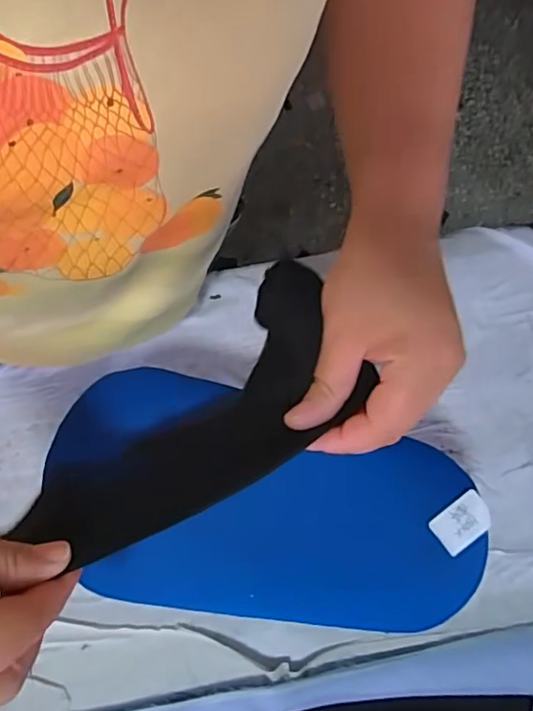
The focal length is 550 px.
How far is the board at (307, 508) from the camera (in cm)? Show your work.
Endpoints: (44, 475), (487, 536)
Physical size ≈ 28.3 cm
Size in pixels = √((487 − 44)² + (536 − 475)²) = 447 px
Distance = focal length × physical size / size in pixels = 550 × 28.3 / 447 = 34.8 cm
